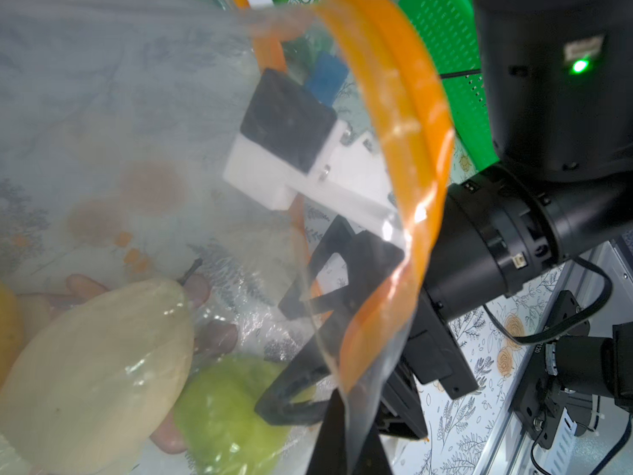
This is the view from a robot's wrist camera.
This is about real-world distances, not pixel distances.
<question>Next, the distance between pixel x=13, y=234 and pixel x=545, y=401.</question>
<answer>52.2 centimeters</answer>
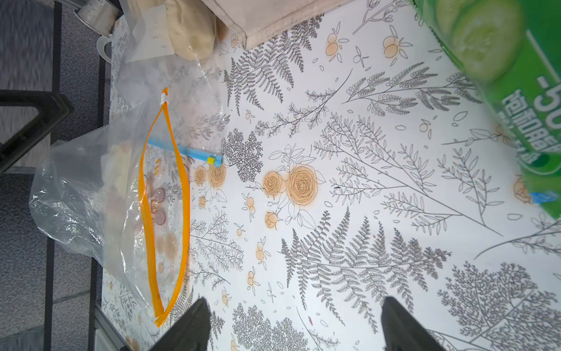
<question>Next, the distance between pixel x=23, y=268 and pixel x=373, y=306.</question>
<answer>77.1 centimeters</answer>
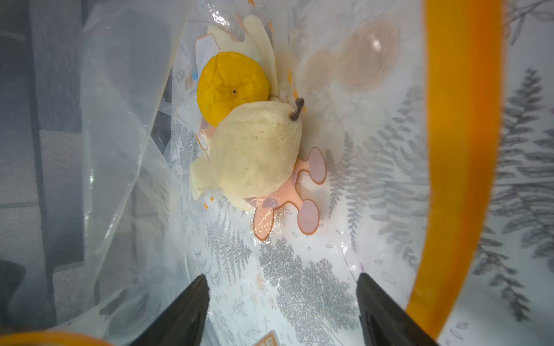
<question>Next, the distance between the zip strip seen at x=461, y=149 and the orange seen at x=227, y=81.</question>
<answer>17.3 centimeters</answer>
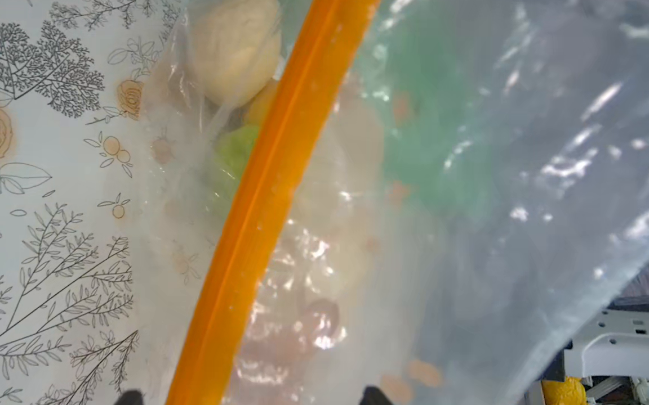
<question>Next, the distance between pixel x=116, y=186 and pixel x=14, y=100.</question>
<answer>7.3 centimeters</answer>
